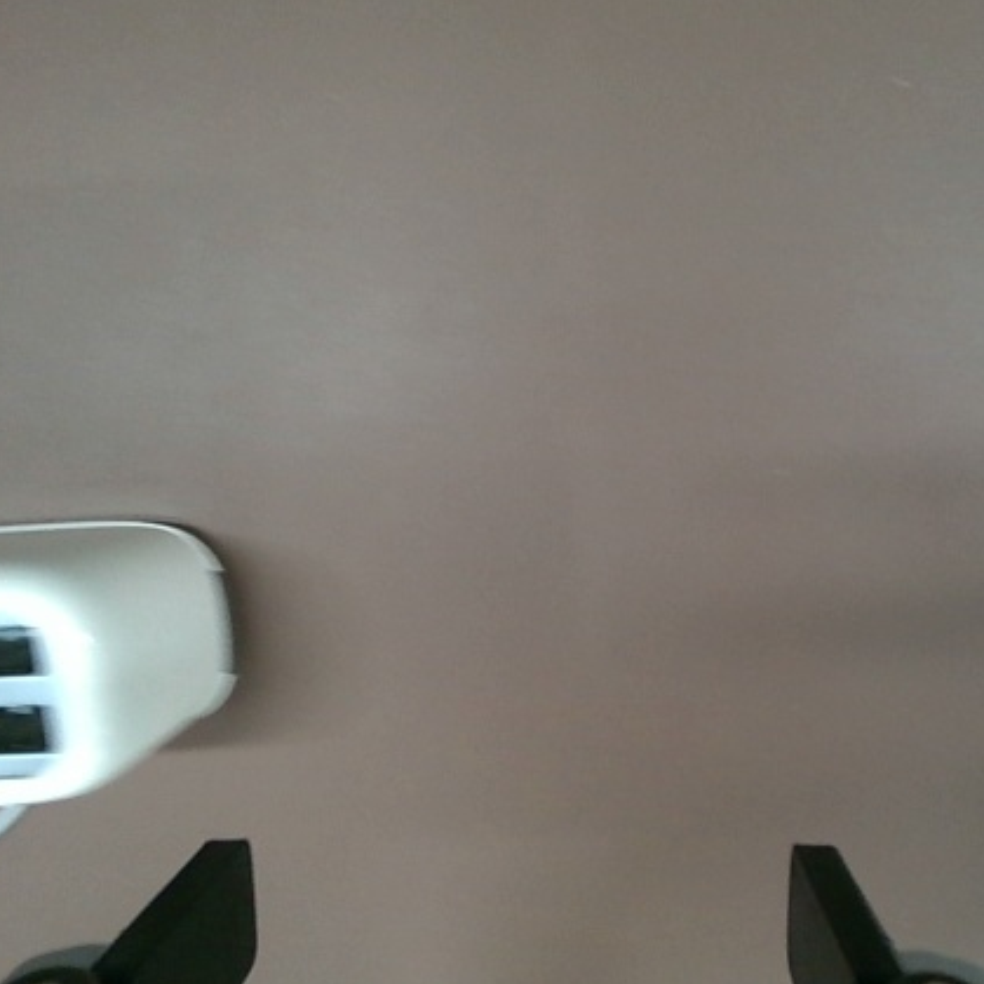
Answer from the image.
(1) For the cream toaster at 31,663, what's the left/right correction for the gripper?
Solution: Left by 281 millimeters
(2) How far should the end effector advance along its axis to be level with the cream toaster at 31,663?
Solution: About 315 millimeters
